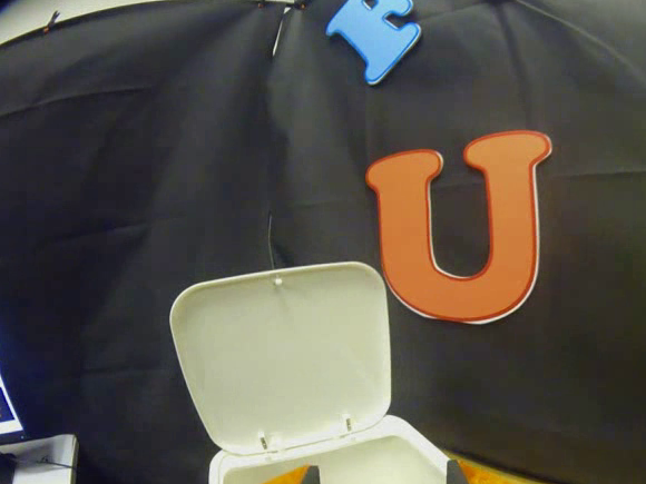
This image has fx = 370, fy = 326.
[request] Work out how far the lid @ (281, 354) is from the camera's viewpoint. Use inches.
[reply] ~11.5 in
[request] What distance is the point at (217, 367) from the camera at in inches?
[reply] ~11.0 in
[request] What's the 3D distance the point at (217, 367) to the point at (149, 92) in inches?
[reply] ~35.2 in
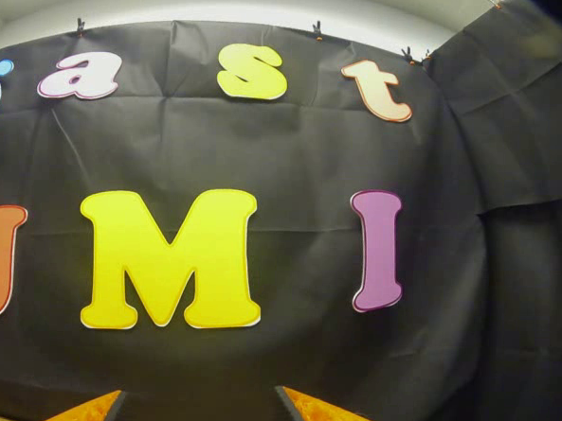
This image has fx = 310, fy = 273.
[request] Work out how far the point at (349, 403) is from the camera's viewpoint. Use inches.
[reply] ~23.7 in
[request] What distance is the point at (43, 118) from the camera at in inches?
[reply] ~21.8 in
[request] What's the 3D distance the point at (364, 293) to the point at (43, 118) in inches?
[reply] ~35.4 in
